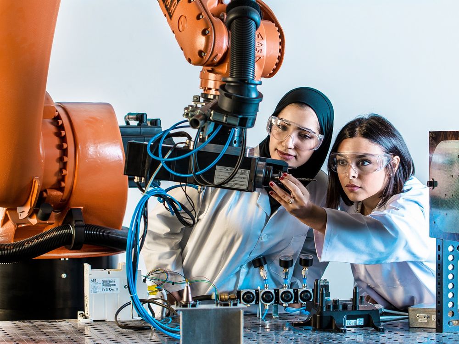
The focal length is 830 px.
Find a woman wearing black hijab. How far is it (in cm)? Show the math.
Location: (247, 212)
Edges: (173, 294), (331, 105)
Apparent size = sqrt((331 - 173)**2 + (294 - 105)**2) = 246 px
True size ~ 72.7 cm
Depth = focal length * true size / apparent size = 830 * 72.7 / 246 = 245.3 cm
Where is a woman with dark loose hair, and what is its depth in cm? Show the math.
Location: (372, 214)
Edges: (341, 129), (407, 307)
Apparent size = sqrt((407 - 341)**2 + (307 - 129)**2) = 190 px
True size ~ 50.6 cm
Depth = focal length * true size / apparent size = 830 * 50.6 / 190 = 221.0 cm
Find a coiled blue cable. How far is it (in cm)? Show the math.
Location: (134, 269)
Edges: (142, 196), (148, 322)
Apparent size = sqrt((148 - 142)**2 + (322 - 196)**2) = 126 px
True size ~ 27.6 cm
Depth = focal length * true size / apparent size = 830 * 27.6 / 126 = 181.8 cm
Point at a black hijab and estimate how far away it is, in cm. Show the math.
Location: (325, 130)
Edges: (271, 213), (314, 89)
Apparent size = sqrt((314 - 271)**2 + (213 - 89)**2) = 131 px
True size ~ 39.1 cm
Depth = focal length * true size / apparent size = 830 * 39.1 / 131 = 247.7 cm
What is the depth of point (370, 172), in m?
2.266
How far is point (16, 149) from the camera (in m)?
1.850
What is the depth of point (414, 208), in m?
2.162
